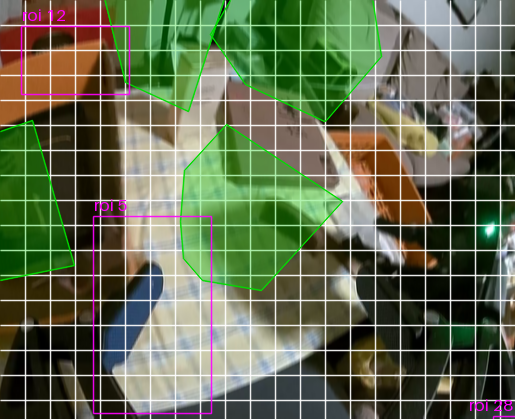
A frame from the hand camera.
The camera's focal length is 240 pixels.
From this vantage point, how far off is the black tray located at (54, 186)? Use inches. 7.3 inches
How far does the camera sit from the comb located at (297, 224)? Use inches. 11.5 inches
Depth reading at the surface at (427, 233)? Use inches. 8.5 inches
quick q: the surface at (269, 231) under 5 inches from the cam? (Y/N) N
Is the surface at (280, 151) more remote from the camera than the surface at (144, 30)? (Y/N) N
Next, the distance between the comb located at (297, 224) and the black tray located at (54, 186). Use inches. 10.9 inches
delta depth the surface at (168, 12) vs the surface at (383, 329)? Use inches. 20.2 inches
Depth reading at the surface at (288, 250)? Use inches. 10.8 inches
